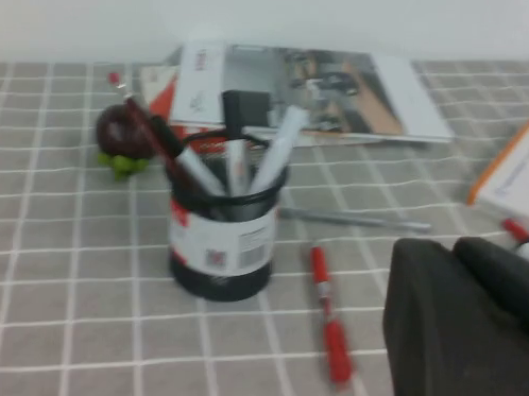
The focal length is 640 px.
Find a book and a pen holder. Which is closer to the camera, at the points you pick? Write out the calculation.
Book: pixel (361, 98), depth ≈ 71.6 cm
Pen holder: pixel (222, 236), depth ≈ 45.3 cm
Depths: 45.3 < 71.6
Answer: pen holder
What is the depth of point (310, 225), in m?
0.56
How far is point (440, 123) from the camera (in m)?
0.67
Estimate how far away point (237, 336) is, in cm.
46.0
